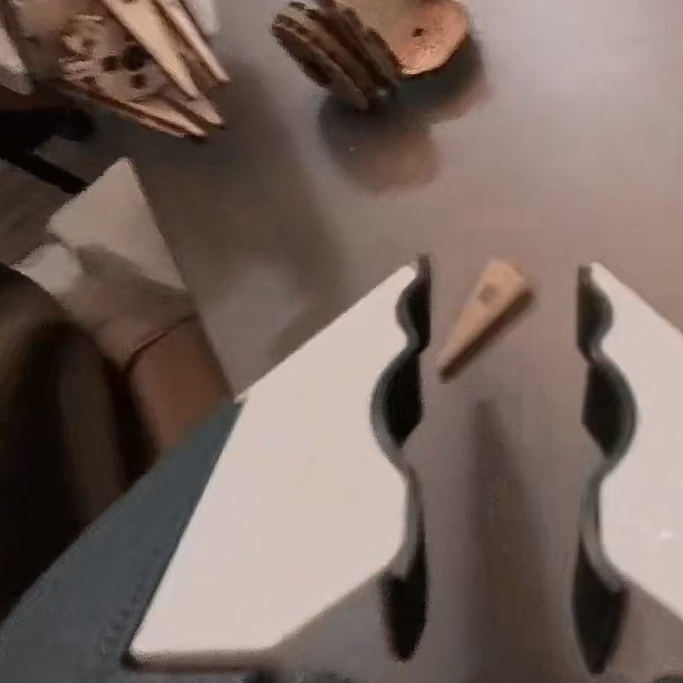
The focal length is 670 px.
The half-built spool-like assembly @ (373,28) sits 17.9 centimetres from the camera.
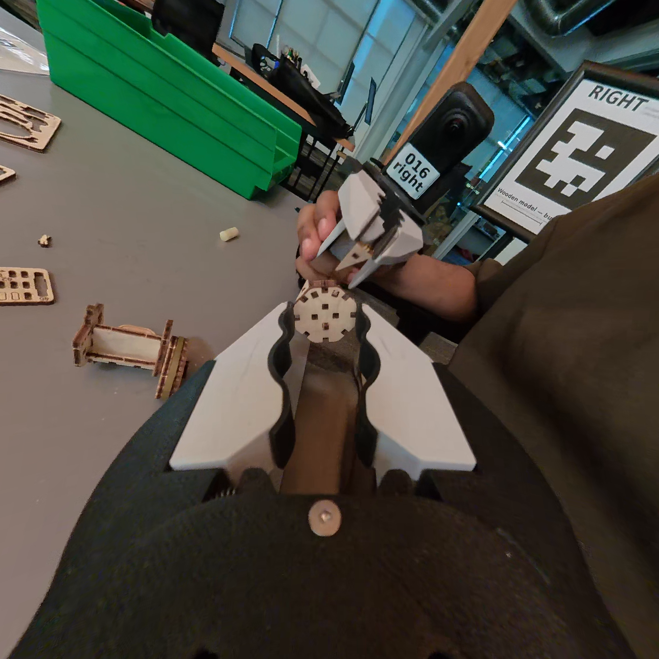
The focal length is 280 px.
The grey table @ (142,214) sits 25.8 centimetres from the camera.
